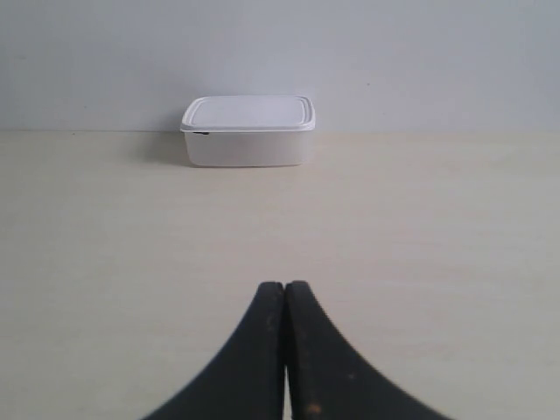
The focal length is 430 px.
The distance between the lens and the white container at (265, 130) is 56.0 cm.
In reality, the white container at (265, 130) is 17.0 cm wide.
